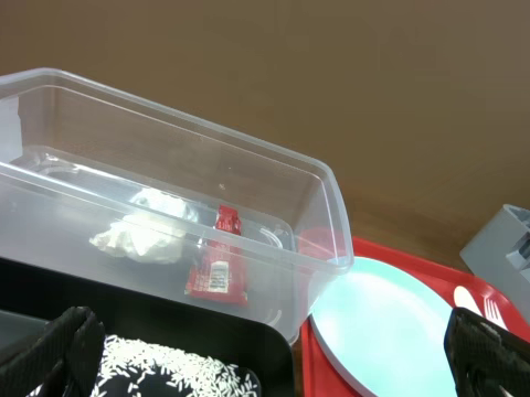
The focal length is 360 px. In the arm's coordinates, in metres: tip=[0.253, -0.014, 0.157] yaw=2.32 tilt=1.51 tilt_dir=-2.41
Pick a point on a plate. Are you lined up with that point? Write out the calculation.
Plate: pixel (384, 320)
Where the gripper would land if lowered vertically: below the image
Error right in the image ≈ 0.178 m
Error up in the image ≈ 0.192 m
Image right, in the arm's axes = (cos(yaw), sin(yaw)) = (cos(2.32), sin(2.32)) = (-0.681, 0.732)
Image up, in the arm's axes = (-sin(yaw), cos(yaw)) = (-0.732, -0.681)
Move = error right * image right + error up * image up = 0.178 * (-0.681, 0.732) + 0.192 * (-0.732, -0.681) = (-0.262, 0.000) m
Target = tip + move = (0.253, -0.014) + (-0.262, 0.000) = (-0.009, -0.014) m
Distance to move = sqrt((-0.262)^2 + 0.000^2) = 0.262 m
Lined up (within 0.02 m)? 0.262 >= 0.02, so no
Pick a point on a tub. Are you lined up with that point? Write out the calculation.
Tub: pixel (251, 165)
Where the gripper would land if lowered vertically: below the image
Error right in the image ≈ 0.004 m
Error up in the image ≈ 0.297 m
Image right, in the arm's axes = (cos(yaw), sin(yaw)) = (cos(2.32), sin(2.32)) = (-0.681, 0.732)
Image up, in the arm's axes = (-sin(yaw), cos(yaw)) = (-0.732, -0.681)
Move = error right * image right + error up * image up = 0.004 * (-0.681, 0.732) + 0.297 * (-0.732, -0.681) = (-0.220, -0.199) m
Target = tip + move = (0.253, -0.014) + (-0.220, -0.199) = (0.033, -0.213) m
Distance to move = sqrt((-0.220)^2 + (-0.199)^2) = 0.297 m
Lined up (within 0.02 m)? 0.297 >= 0.02, so no
